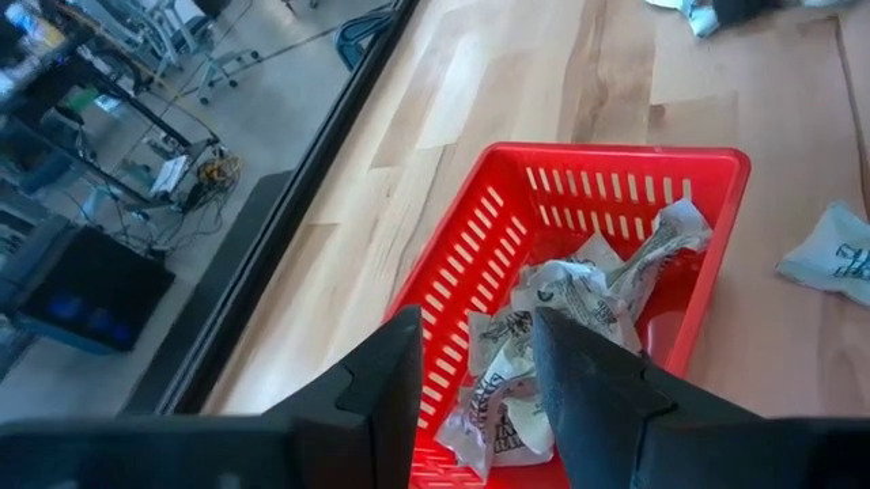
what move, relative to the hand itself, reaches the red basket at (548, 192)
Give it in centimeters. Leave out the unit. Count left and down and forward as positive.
-4.3, -0.8, +11.6

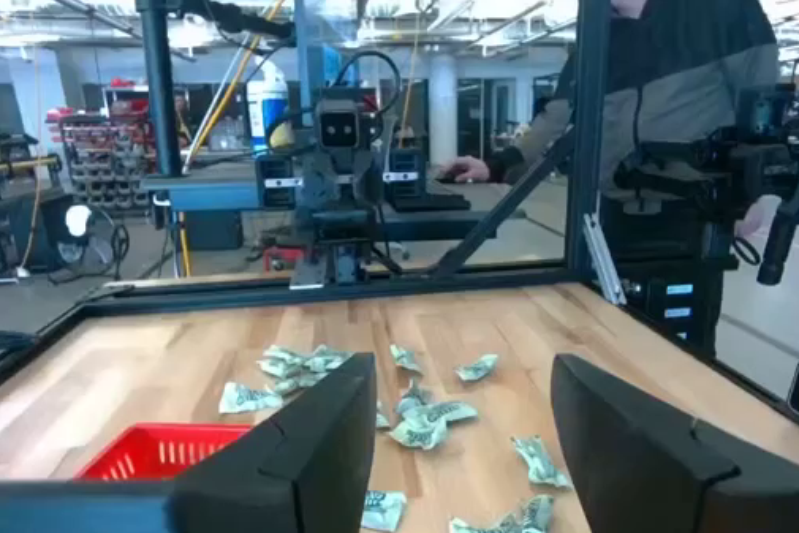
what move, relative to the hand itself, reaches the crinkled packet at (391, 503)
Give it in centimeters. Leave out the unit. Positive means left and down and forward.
+2.7, +16.5, +13.9

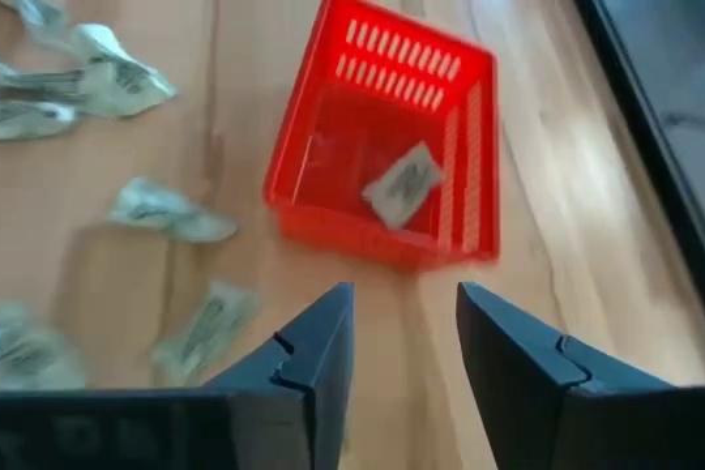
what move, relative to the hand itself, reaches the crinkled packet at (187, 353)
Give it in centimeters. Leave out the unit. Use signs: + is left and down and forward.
+9.5, +6.2, +6.4

